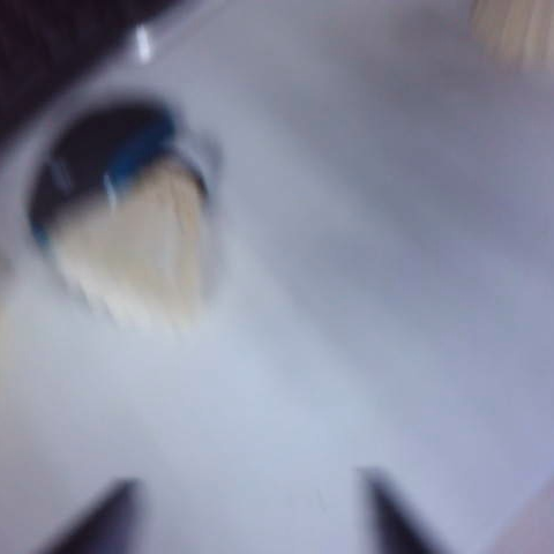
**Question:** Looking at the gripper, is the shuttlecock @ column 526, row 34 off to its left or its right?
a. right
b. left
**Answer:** a

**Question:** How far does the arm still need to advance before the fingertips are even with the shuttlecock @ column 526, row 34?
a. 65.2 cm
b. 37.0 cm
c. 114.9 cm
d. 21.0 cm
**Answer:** d

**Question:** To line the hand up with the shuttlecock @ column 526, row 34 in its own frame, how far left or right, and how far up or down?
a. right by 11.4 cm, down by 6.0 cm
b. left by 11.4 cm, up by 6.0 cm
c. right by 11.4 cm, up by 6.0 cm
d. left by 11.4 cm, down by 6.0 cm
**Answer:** c

